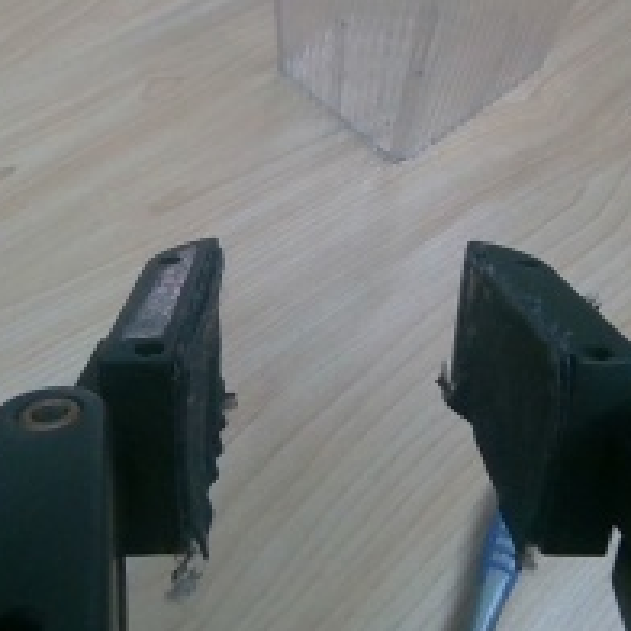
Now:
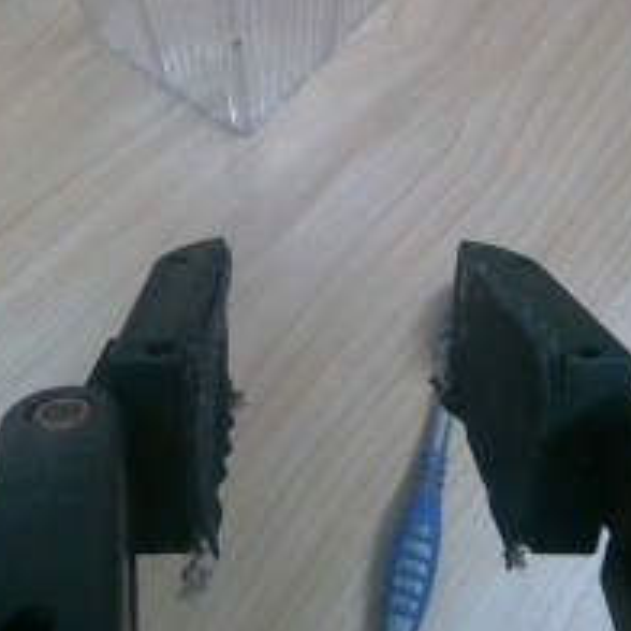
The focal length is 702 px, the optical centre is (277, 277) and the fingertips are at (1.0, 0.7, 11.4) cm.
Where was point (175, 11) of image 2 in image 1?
[371, 44]
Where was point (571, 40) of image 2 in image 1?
out of view
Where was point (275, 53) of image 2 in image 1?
[441, 95]
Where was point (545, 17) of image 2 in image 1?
out of view
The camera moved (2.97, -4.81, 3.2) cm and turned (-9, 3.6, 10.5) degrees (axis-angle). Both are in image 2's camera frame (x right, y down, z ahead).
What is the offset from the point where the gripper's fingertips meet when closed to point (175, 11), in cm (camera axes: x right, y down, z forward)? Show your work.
Same point in image 1: (371, 44)
Lens distortion: small
Without the rotation = (371, 44) rotated by (9, -3.6, -10.5) degrees = (274, -95)
Disparity in y = -95 - 11 = -106 px
Pixels from centre = -95 - 277 = -372 px
Depth = (focal length · move down - pixels from centre · move ahead) / disparity = (702 · (-4.81) - (-372) · 3.2) / (-106) = (-3376.62 - (-1190.4)) / (-106) = -2186.22 / (-106) = 20.6 cm
Right of the camera = (x - centre x) · depth / focal length = (175 - 277) · 20.6 / 702 = -3.0 cm
Down from the camera = (y - centre y) · depth / focal length = (11 - 277) · 20.6 / 702 = -7.8 cm
Offset = (right, down, depth) - fingertips = (-3.0, -7.8, 20.6) - (1.0, 0.7, 11.4) = (-4.0, -8.5, 9.2) cm
If I closed now, would that point be between the fingertips? no
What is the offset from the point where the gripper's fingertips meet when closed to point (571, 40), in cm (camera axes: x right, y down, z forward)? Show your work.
Same point in image 1: out of view, so can't triangulate
Depth ≈ 26.4 cm
Right of the camera ≈ 11.2 cm
Down from the camera ≈ -9.0 cm
Offset = (right, down, depth) - fingertips = (11.2, -9.0, 26.4) - (1.0, 0.7, 11.4) = (10.2, -9.7, 15.0) cm
If I closed now, would that point be between the fingertips? no
